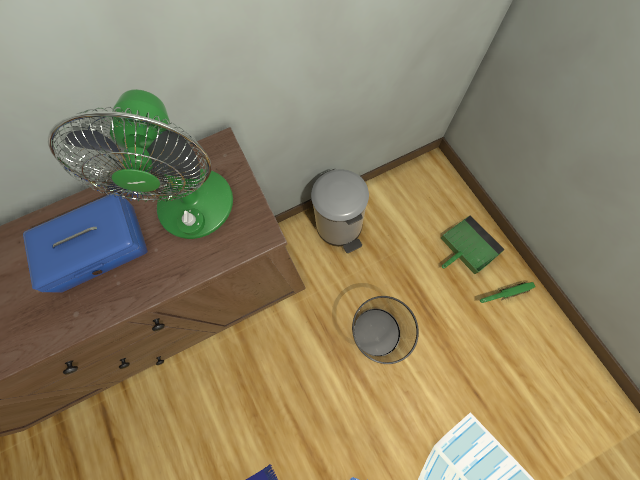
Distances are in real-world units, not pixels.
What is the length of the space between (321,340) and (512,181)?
1156 millimetres

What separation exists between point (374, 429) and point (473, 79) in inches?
62.94

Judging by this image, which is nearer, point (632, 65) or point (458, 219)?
point (632, 65)

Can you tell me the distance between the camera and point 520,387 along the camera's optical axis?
139.2 centimetres

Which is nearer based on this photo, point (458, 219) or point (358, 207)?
point (358, 207)

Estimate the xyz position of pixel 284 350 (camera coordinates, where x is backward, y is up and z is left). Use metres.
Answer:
(-1.491, -0.529, 0.170)

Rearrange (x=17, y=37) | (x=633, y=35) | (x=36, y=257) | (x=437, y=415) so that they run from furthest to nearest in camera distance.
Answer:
(x=437, y=415) > (x=633, y=35) > (x=36, y=257) > (x=17, y=37)

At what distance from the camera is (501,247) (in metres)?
1.603

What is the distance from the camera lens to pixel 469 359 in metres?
1.440

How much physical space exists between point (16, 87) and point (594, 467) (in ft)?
7.349

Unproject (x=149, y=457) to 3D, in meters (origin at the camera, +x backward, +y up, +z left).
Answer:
(-1.372, -0.958, 0.751)

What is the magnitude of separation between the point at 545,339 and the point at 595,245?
51.5cm

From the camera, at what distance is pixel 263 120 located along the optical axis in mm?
1014

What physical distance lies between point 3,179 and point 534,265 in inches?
79.00

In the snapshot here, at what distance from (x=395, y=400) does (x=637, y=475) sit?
3.255ft

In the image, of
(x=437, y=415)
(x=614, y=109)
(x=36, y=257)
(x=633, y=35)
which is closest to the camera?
(x=36, y=257)

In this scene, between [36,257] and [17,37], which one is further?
[36,257]

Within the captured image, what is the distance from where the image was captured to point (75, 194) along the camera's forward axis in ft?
2.949

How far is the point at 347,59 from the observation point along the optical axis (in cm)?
95.5

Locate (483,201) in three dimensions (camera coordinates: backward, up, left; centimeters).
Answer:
(-166.2, 20.5, -87.2)

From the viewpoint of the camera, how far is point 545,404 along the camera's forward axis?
1366mm

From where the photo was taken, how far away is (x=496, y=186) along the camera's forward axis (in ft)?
5.046

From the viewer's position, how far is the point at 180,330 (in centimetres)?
112.8
